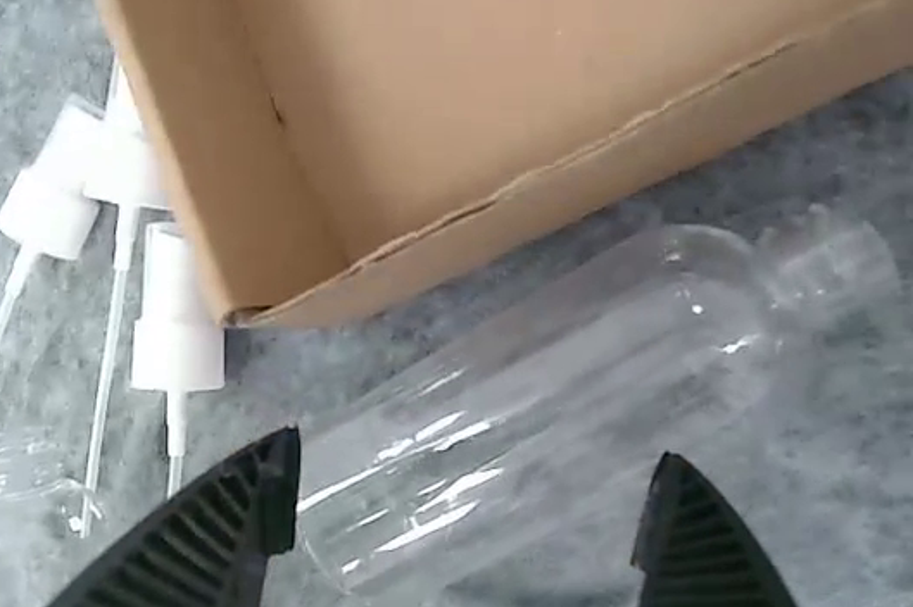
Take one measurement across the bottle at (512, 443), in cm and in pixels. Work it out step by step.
Real size ≈ 13.6 cm
Opposite edges: (317, 563), (871, 225)
Apparent size = √((871 − 317)² + (563 − 225)²) = 649 px
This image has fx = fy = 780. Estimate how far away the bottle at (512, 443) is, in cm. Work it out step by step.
Distance = focal length × real size / apparent size = 780 × 13.6 / 649 = 16.3 cm
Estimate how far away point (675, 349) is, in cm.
15.5
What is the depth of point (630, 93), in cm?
16.0
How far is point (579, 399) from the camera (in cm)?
16.3
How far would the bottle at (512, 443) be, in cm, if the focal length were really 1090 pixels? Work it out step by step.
Distance = focal length × real size / apparent size = 1090 × 13.6 / 649 = 22.8 cm
